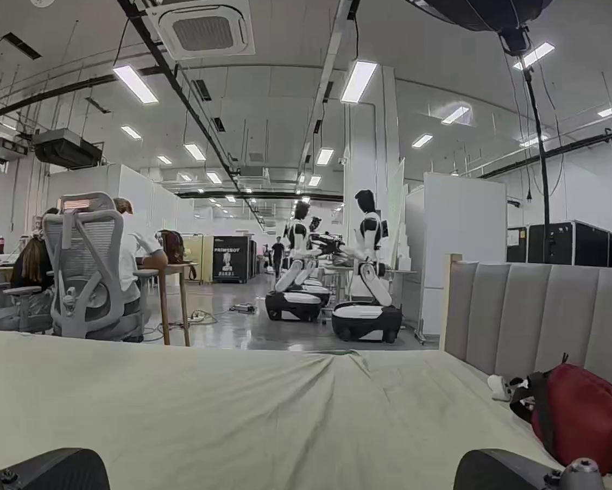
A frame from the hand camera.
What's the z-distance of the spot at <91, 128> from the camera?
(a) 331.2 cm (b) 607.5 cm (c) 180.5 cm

b

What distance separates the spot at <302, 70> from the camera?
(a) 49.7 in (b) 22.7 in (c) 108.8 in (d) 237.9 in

d

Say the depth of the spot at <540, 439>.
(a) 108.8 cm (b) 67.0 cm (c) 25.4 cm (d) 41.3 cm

d

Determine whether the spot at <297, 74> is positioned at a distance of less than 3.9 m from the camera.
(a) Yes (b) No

b

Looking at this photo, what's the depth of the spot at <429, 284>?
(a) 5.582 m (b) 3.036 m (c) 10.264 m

b

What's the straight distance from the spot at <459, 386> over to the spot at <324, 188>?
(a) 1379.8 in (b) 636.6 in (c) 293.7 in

c

